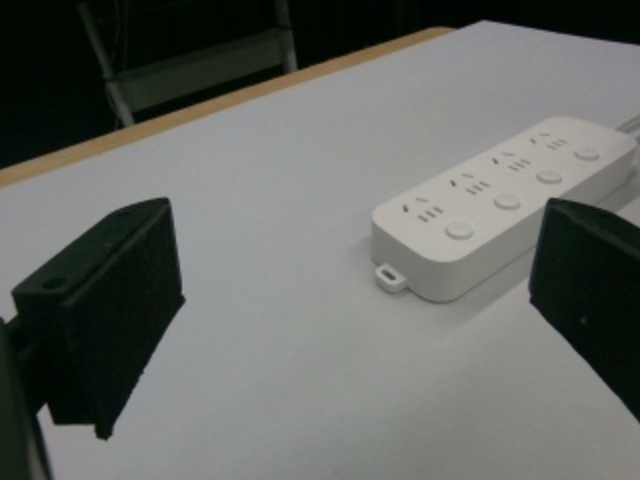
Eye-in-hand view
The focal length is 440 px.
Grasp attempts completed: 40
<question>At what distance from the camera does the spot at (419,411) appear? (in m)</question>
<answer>0.199 m or so.</answer>
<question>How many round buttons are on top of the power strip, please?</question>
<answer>Four round buttons.</answer>
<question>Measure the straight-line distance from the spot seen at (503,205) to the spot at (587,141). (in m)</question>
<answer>Somewhere around 0.107 m.</answer>
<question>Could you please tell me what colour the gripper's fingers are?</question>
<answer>The gripper's fingers are a very dark, blackish green.</answer>
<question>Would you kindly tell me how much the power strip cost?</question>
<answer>I'm sorry, but I can't tell the power strip's price from the photo.</answer>
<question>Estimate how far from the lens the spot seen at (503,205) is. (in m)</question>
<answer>0.260 m, roughly.</answer>
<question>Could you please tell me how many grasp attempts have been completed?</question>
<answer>So far, 40 grasp attempts have been completed.</answer>
